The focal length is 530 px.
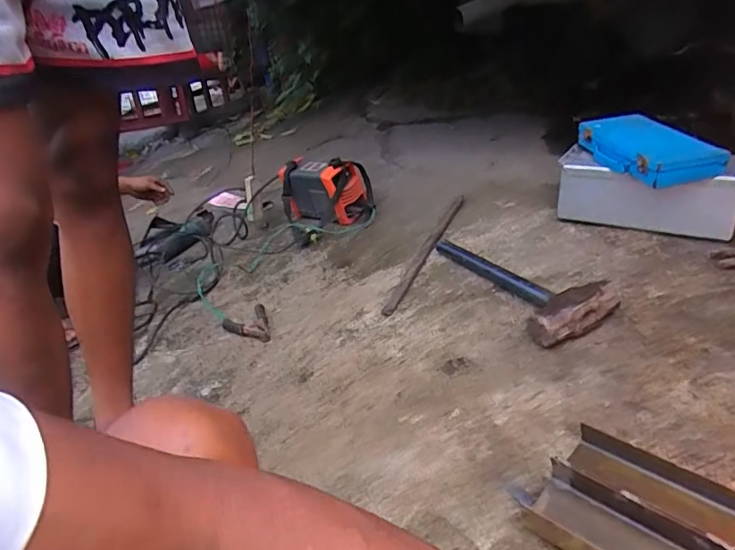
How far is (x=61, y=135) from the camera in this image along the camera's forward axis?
60.0cm

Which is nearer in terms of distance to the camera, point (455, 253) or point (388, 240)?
point (455, 253)

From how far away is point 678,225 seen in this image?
3.447 feet

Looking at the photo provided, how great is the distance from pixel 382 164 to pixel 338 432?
1.03 metres

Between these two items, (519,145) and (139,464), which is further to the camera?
(519,145)

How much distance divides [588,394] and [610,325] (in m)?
0.16

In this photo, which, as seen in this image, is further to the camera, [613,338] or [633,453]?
[613,338]

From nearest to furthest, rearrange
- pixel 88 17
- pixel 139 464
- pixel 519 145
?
1. pixel 139 464
2. pixel 88 17
3. pixel 519 145

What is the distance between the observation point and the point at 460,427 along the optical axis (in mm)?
762

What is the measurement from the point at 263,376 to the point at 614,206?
794 millimetres

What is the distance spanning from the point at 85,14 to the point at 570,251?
0.90 metres

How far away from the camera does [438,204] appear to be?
1.35 m

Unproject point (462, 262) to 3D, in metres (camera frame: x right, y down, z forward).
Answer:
(0.197, -0.027, 1.099)

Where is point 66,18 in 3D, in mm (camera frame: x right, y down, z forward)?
(-296, -252, 513)

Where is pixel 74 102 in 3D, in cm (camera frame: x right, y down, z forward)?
(-32.9, -19.4, 58.8)

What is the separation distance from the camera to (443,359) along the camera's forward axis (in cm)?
89.8

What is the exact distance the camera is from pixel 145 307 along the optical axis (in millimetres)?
1304

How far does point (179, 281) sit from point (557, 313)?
989 mm

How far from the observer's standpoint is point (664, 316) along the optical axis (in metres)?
0.86

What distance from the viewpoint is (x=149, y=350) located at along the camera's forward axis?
1134 mm

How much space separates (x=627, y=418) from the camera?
69.8 cm

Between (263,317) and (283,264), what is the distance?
0.825ft

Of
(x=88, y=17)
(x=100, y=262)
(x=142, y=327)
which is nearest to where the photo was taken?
(x=88, y=17)
